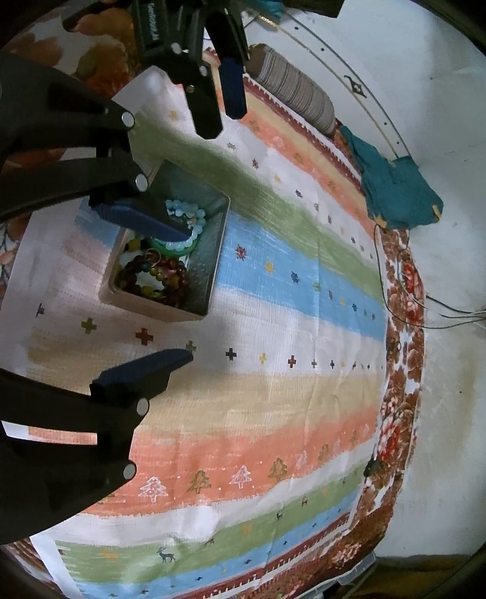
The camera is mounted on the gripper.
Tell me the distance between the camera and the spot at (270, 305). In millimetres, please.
341 millimeters.

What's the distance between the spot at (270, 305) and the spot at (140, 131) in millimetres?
317 millimeters.

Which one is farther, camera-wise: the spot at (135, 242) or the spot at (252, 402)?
The spot at (252, 402).

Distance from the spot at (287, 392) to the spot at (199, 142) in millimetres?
412 millimeters.

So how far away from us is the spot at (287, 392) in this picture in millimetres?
333 millimeters.

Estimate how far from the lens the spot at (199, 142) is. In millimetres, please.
292 millimeters.

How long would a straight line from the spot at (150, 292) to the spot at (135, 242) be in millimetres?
59 millimeters.

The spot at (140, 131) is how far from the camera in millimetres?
226 millimeters.

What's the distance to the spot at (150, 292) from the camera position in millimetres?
229 millimeters.

